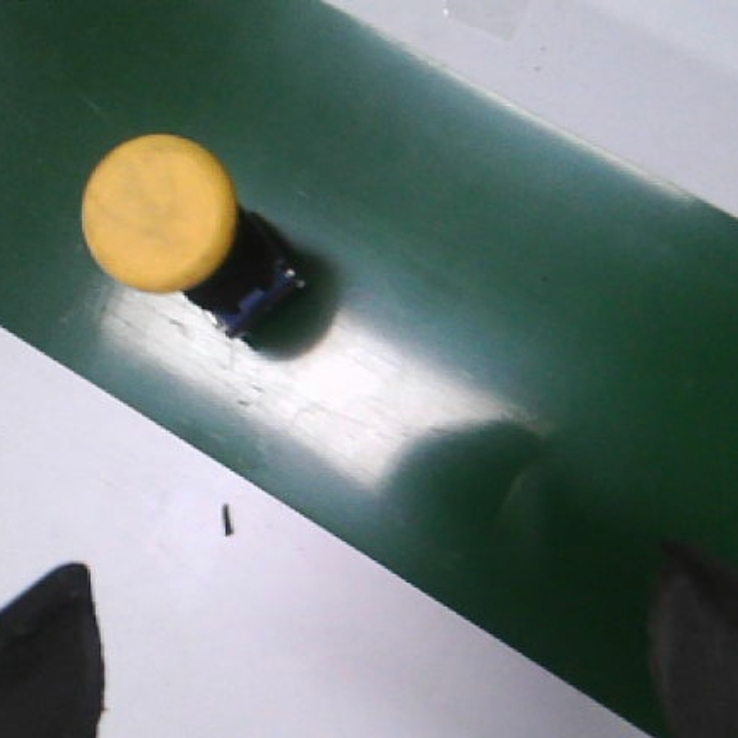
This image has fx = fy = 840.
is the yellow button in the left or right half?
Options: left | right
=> left
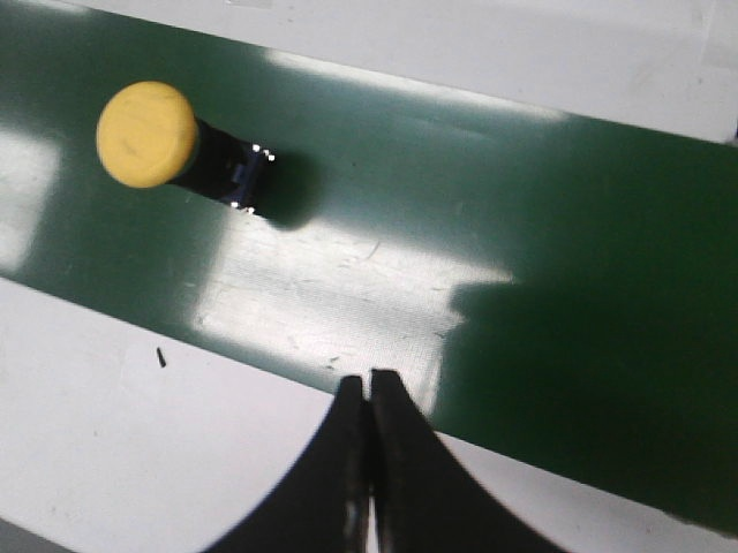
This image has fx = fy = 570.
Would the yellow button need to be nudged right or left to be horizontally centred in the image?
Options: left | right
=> right
